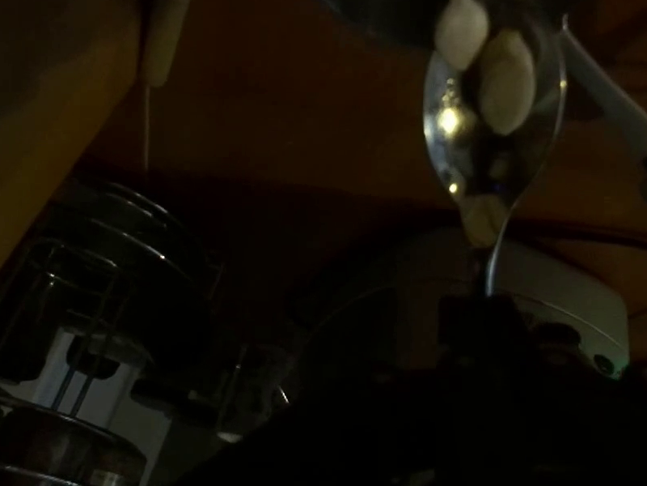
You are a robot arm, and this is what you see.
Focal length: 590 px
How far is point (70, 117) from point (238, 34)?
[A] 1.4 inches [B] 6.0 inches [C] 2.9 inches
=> [C]
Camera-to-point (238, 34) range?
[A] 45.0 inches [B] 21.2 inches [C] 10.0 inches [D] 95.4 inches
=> [C]
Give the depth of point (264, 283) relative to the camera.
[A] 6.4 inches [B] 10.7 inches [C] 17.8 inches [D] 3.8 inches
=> [C]
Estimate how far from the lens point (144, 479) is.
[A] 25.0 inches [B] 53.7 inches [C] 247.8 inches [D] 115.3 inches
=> [B]
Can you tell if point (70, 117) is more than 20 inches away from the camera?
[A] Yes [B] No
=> [B]
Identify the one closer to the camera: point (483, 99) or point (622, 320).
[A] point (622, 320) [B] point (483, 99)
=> [B]
